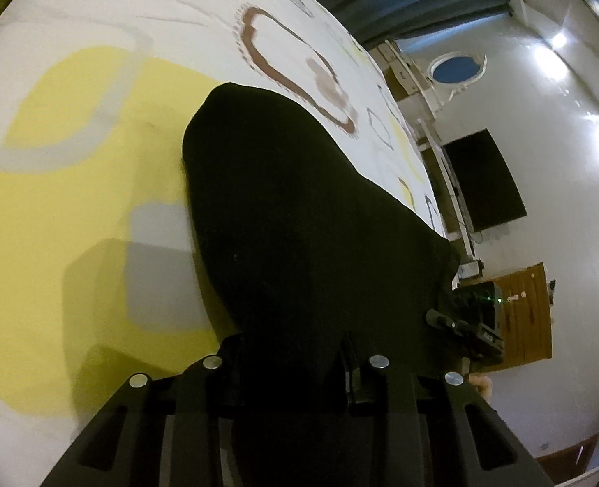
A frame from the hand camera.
The point at column 415, row 86 lies at roughly one thousand eight hundred sixty-four millimetres from the camera.
The range from the camera to the point at column 192, row 293 is one hundred eleven millimetres.
Between the point at column 127, row 241 and the point at column 393, row 433, the one that comes first in depth is the point at column 393, row 433.
The distance separating the point at column 182, row 193 and the point at column 415, row 86 is roughly two thousand five hundred forty-two millimetres.
The 3D distance between the point at column 426, row 76 and the point at column 381, row 59 comes to five hundred forty-one millimetres.
Measured point to point, the point at column 393, row 433 and the point at column 127, row 241 are one hundred eighteen millimetres apart.
The image puts the point at column 381, row 59 at a depth of two thousand one hundred seventy-two millimetres.
